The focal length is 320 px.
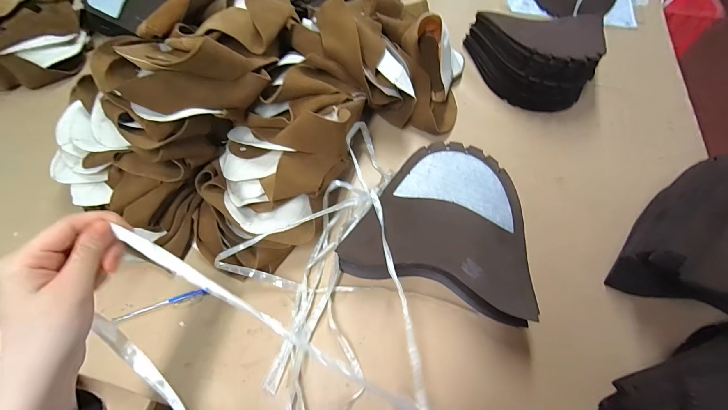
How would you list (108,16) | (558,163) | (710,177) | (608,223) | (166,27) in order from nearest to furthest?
1. (710,177)
2. (166,27)
3. (608,223)
4. (558,163)
5. (108,16)

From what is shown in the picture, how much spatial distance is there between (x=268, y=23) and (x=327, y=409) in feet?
1.633

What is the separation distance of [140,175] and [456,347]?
473mm

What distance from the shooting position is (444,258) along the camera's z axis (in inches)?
16.25

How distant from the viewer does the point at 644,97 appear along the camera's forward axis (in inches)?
23.72

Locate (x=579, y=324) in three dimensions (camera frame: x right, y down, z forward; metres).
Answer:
(0.292, 0.162, 0.433)

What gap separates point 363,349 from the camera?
414 mm

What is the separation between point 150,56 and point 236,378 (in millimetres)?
425

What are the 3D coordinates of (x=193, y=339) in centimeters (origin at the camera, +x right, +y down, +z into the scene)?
(-22.3, 17.6, 41.9)

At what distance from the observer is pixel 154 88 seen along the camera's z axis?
39.7 centimetres

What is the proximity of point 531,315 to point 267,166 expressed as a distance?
0.384 m

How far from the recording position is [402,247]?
1.375 feet

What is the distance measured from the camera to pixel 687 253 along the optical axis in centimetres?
33.9

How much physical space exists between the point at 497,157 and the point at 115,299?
63.2 centimetres

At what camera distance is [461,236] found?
0.417 m

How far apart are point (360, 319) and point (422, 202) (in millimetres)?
180

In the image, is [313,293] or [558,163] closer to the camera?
[313,293]

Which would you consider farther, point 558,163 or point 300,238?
point 558,163

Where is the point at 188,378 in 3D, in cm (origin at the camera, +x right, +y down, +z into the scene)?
(-21.4, 21.2, 39.1)

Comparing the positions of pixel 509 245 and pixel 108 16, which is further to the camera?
pixel 108 16

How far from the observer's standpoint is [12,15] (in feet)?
1.857

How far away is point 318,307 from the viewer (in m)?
0.425

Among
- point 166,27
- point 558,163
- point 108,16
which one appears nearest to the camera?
point 166,27
